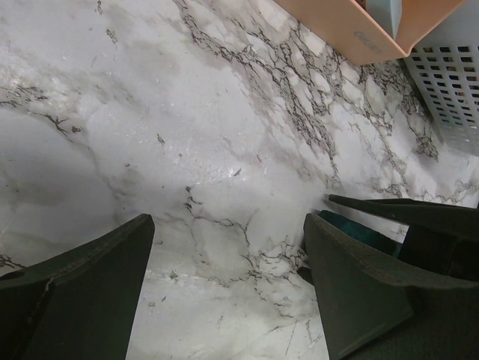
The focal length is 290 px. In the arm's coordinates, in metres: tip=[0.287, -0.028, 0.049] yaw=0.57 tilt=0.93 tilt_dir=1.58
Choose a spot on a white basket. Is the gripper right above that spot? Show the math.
White basket: at (443, 63)
Where the gripper would land: (195, 208)
Error right in the picture ~ 0.205 m
Error up in the picture ~ 0.106 m
Picture right, in the arm's axes = (cos(yaw), sin(yaw)) = (cos(0.57), sin(0.57)) = (0.842, 0.540)
Picture up, in the arm's axes = (-sin(yaw), cos(yaw)) = (-0.540, 0.842)
Move = error right * picture right + error up * picture up = 0.205 * (0.842, 0.540) + 0.106 * (-0.540, 0.842) = (0.115, 0.200) m
New position = tip + move = (0.287, -0.028) + (0.115, 0.200) = (0.402, 0.172) m
Distance to move = sqrt(0.115**2 + 0.200**2) = 0.231 m
Lined up (within 0.02 m)? 0.231 >= 0.02, so no
